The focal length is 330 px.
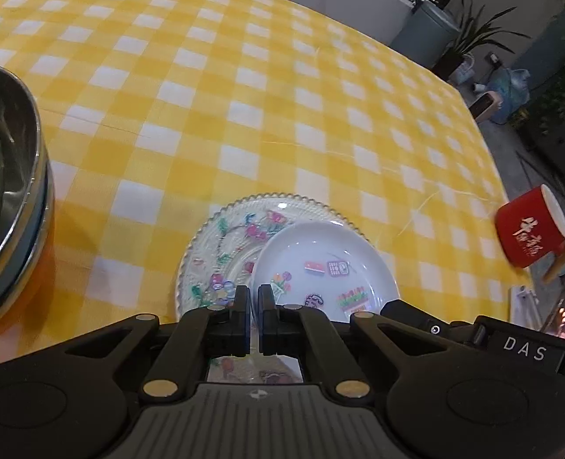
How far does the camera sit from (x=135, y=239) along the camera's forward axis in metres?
0.19

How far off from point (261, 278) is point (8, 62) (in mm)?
294

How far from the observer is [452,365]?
0.215 feet

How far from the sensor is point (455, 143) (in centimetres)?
44.5

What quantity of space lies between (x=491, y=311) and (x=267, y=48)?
39.9cm

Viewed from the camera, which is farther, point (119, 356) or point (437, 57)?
point (437, 57)

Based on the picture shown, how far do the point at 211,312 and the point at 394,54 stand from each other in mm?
584

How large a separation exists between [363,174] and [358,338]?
234 millimetres

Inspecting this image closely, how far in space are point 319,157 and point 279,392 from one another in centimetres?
25.0

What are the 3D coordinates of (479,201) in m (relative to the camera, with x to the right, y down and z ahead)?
(0.278, -0.036, 0.400)

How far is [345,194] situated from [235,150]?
0.10m

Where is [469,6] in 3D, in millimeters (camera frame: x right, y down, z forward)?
(1162, -1301, 1381)

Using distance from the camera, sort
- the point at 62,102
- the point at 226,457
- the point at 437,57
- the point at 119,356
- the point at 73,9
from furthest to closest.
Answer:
the point at 437,57 > the point at 73,9 > the point at 62,102 > the point at 119,356 > the point at 226,457

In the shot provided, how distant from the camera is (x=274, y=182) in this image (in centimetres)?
25.3

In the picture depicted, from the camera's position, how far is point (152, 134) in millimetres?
225

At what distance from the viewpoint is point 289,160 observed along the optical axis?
27.1 cm

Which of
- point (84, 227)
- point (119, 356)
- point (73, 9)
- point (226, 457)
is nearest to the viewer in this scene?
point (226, 457)

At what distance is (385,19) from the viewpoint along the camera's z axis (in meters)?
1.42

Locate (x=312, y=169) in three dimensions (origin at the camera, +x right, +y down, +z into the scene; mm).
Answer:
(26, -52, 278)

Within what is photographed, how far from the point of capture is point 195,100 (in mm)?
258

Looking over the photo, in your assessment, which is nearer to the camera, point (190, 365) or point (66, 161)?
point (190, 365)

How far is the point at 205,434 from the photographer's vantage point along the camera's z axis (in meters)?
0.05

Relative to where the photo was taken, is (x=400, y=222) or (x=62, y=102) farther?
(x=400, y=222)
